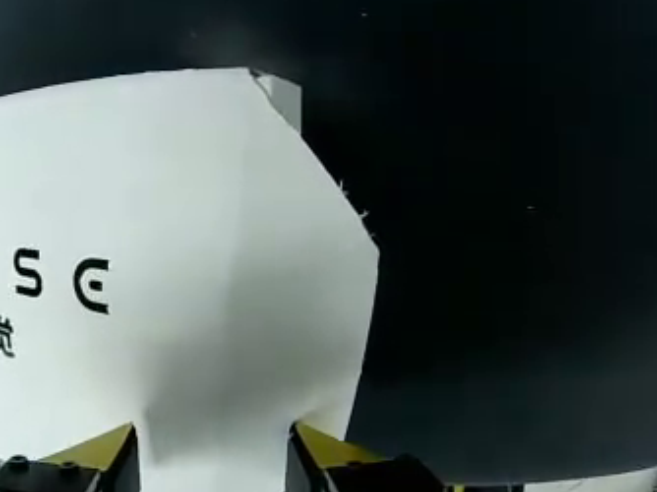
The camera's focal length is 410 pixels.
Operator: Which of these is closer to the viewer: the lid @ x=117, y=264 or the point at x=488, y=144?
Robot: the lid @ x=117, y=264
Operator: Need depth of the point at x=140, y=376 from the camera. In centimetres, please.
Robot: around 10.1 centimeters
Operator: Identify whichever of the point at x=309, y=105 and the point at x=61, y=191 lies farther from the camera.
Robot: the point at x=309, y=105
Operator: How far from the lid @ x=117, y=264 is the point at x=61, y=191 in centimetres?
Robot: around 2.8 centimeters
Operator: The point at x=119, y=117 — depth in centimetres?
Robot: around 9.5 centimeters
Operator: does the point at x=176, y=430 exceed 8 centimeters in distance from the camera
Robot: yes
Operator: dist the point at x=488, y=144 to the point at x=119, y=117 in centimetres?
Robot: around 10.8 centimeters
Operator: How far away does the point at x=307, y=317 sit from the point where this was shot in centimetres?
Robot: around 10.4 centimeters
